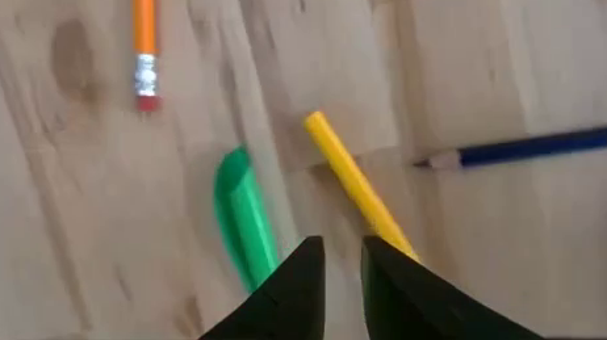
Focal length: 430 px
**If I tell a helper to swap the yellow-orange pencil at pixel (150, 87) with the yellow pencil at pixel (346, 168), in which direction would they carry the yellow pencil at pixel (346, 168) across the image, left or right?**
Left

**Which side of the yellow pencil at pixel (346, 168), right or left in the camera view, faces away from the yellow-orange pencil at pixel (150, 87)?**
Right

